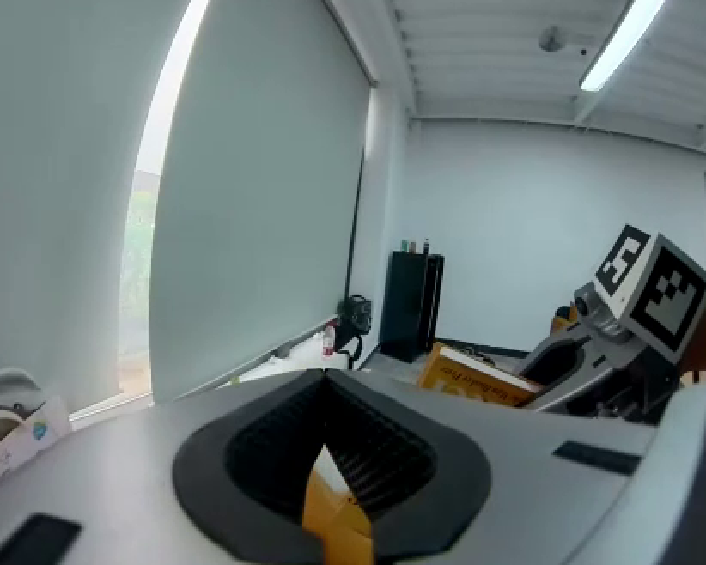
Prompt: Depth of the spot at (516, 232) from the viewer? [m] No need to be exact.
Response: 2.6 metres

Prompt: When you look at this picture and think about how far things are from the camera, which would you say is nearer, the spot at (395, 270) or the spot at (222, 179)?
Response: The spot at (222, 179)

Prompt: The spot at (540, 146) is how far from the spot at (497, 234)? [m] No need to be exact.
Response: 1.2 metres

Prompt: Guess how far the spot at (444, 200) is from the lens. [m] No need to be exact.
Response: 2.8 metres

Prompt: Depth to the spot at (540, 146), please. [m] No need to be exact.
Response: 2.4 metres

Prompt: Camera-to-spot at (497, 234) range? [m] No need to be exact.
Response: 2.7 metres

